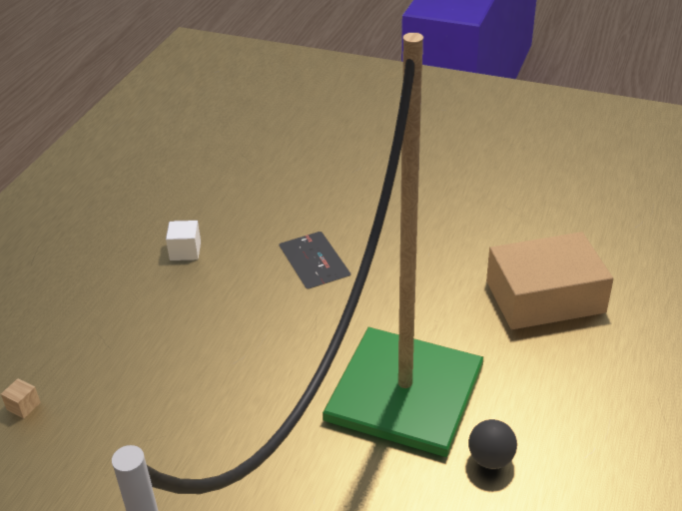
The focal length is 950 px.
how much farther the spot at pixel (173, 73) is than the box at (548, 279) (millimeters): 442
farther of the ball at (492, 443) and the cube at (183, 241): cube
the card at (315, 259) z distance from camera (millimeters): 1064
